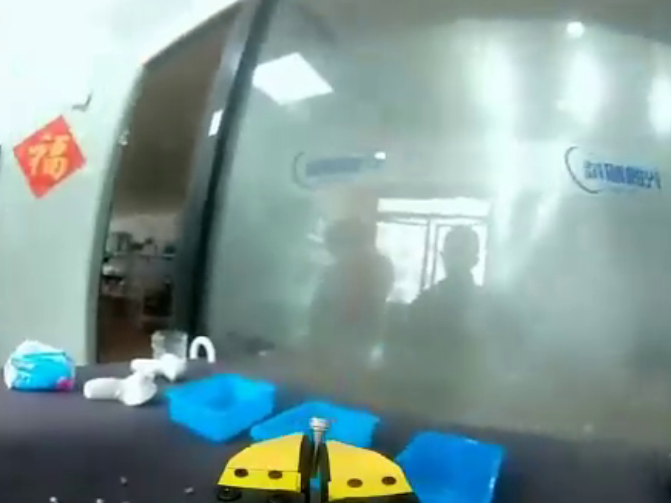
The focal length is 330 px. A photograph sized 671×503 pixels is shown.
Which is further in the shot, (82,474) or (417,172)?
(417,172)

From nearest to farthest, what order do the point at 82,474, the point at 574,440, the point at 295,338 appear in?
the point at 82,474 < the point at 574,440 < the point at 295,338

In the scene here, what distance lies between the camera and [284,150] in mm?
858

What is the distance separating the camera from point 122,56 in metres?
1.364

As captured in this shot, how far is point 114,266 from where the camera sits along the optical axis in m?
1.373

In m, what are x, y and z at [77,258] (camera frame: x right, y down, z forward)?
(-1.312, -0.003, 1.294)

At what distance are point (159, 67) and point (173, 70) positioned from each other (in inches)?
8.48

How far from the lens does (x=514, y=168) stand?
577mm

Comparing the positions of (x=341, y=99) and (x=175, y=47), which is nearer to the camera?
(x=341, y=99)

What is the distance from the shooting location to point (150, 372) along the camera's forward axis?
56.3 cm

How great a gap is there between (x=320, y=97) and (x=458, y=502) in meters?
0.904

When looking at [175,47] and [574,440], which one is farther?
[175,47]

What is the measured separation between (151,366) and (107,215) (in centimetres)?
126.7

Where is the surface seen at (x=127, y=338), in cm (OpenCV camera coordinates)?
(-99.1, 39.3, 128.8)

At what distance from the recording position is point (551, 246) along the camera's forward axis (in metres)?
0.527

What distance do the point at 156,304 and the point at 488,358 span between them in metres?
1.208

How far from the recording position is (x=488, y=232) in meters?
0.590

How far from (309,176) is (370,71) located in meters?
0.329

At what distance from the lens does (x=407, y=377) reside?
0.624m

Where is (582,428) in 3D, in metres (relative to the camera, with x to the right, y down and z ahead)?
(0.492, 0.327, 0.433)

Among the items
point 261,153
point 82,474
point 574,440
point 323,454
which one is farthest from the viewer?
point 261,153

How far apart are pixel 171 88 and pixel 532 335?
1.716 metres

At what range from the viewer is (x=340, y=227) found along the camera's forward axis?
74.5 centimetres
